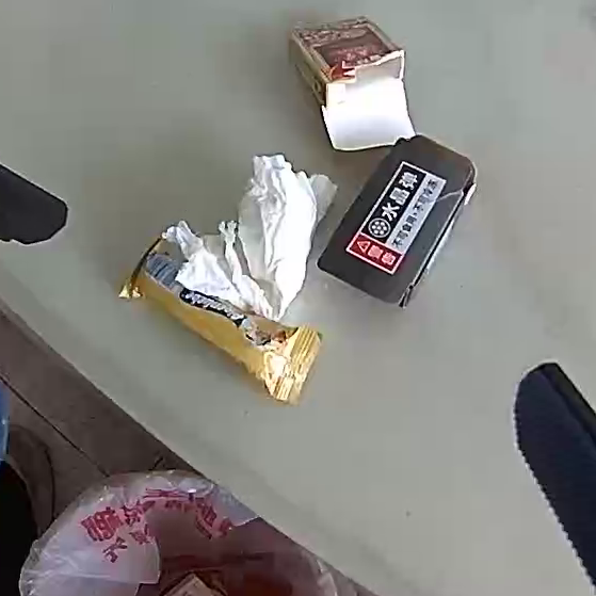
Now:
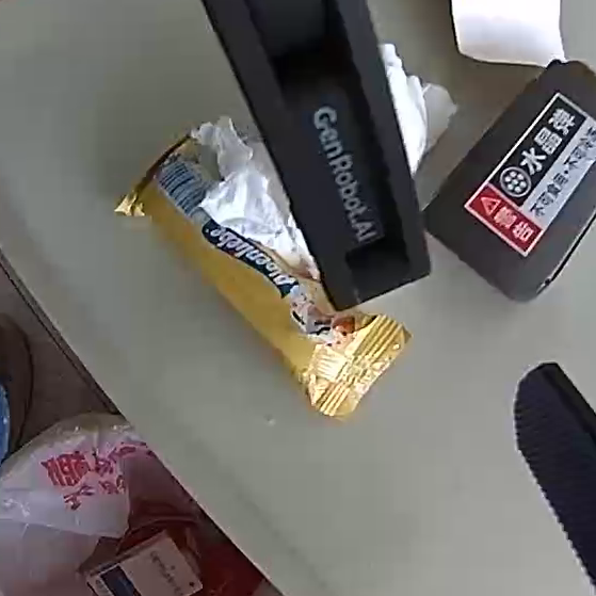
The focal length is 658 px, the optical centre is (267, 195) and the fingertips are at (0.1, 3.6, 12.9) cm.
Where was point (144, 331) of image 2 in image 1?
[151, 368]
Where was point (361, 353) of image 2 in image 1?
[295, 353]
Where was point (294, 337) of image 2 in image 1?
[250, 351]
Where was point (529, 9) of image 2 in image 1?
[381, 105]
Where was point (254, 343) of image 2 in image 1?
[225, 362]
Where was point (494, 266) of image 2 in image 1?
[373, 284]
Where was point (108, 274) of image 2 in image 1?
[122, 338]
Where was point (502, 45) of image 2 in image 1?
[364, 135]
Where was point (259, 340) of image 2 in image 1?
[228, 358]
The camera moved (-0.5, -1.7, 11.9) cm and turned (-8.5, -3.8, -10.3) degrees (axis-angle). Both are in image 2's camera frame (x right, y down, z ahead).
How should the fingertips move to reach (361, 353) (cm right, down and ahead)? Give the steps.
Same point in image 1: (295, 353)
Lens distortion: small
With the camera's turn undone = (295, 353) rotated by (8.5, 3.8, 10.3) degrees = (318, 260)
Shift in y = 260 - 353 = -93 px
Pixels from centre = 260 - 195 = 65 px
Depth = (focal length × move down - pixels from centre × move ahead) / shift = (658 × (-1.7) - 65 × 11.9) / (-93) = (-1118.6 - 773.5) / (-93) = -1892.1 / (-93) = 20.3 cm
Right of the camera ≈ 3.0 cm
Down from the camera ≈ 5.0 cm
Offset = (right, down, depth) - fingertips = (3.0, 5.0, 20.3) - (0.1, 3.6, 12.9) = (2.9, 1.4, 7.4) cm
Between the fingers? no
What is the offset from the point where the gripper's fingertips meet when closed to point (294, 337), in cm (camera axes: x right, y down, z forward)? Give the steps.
Same point in image 1: (250, 351)
Lens distortion: small
With the camera's turn undone = (250, 351) rotated by (8.5, 3.8, 10.3) degrees = (275, 250)
Shift in y = 250 - 337 = -87 px
Pixels from centre = 250 - 195 = 55 px
Depth = (focal length × move down - pixels from centre × move ahead) / shift = (658 × (-1.7) - 55 × 11.9) / (-87) = (-1118.6 - 654.5) / (-87) = -1773.1 / (-87) = 20.4 cm
Right of the camera = (x - centre x) × depth / focal length = (294 - 267) × 20.4 / 658 = 0.8 cm
Down from the camera = (y - centre y) × depth / focal length = (337 - 195) × 20.4 / 658 = 4.4 cm
Offset = (right, down, depth) - fingertips = (0.8, 4.4, 20.4) - (0.1, 3.6, 12.9) = (0.7, 0.8, 7.5) cm
Between the fingers? no
